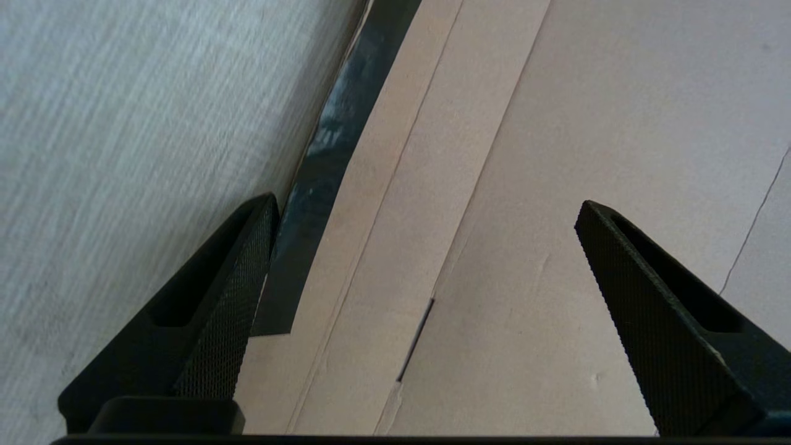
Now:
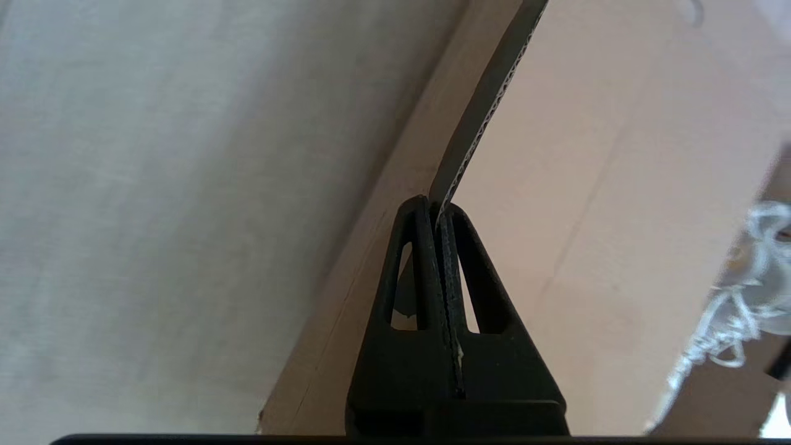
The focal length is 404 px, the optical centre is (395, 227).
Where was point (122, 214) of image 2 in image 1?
[168, 101]
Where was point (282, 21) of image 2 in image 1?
out of view
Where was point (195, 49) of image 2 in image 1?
out of view
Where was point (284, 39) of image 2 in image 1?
out of view
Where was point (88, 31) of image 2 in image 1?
out of view
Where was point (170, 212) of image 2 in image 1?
[250, 107]
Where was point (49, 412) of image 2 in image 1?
out of view
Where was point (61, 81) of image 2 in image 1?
out of view
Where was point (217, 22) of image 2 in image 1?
out of view
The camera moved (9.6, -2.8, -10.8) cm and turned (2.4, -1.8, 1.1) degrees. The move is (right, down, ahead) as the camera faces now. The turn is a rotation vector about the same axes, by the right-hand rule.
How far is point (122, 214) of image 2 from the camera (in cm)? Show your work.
Same point in image 1: (168, 101)
Lens distortion: small
With the camera's turn undone = (168, 101) rotated by (-2.4, 1.8, -1.1) degrees = (185, 125)
Disparity in y = 125 - 214 = -89 px
Pixels from centre = 125 - 227 = -102 px
Depth = (focal length * move down - pixels from centre * move ahead) / disparity = (404 * (-2.8) - (-102) * (-10.8)) / (-89) = (-1131.2 - 1101.6) / (-89) = -2232.8 / (-89) = 25.1 cm
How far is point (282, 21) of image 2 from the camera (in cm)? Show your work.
Same point in image 1: out of view, so can't triangulate
Estimated depth: about 25.9 cm
